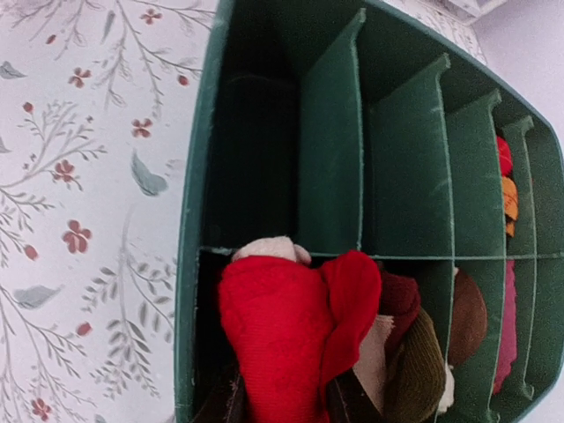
In this image, the depth of the point at (260, 26) is roughly 0.124 m.
Seen from the camera, the point at (442, 131) lies at a depth of 0.135 m.
Relative to the camera, the point at (83, 64) sits at a depth of 0.138 m.
The estimated depth of the point at (278, 307) from the camera is 0.068 m.
The straight-line distance between the point at (278, 307) and the point at (82, 211) is 0.123 m.
The image puts the point at (82, 211) at a depth of 0.132 m.
Relative to the camera, the point at (129, 40) sits at a depth of 0.150 m.
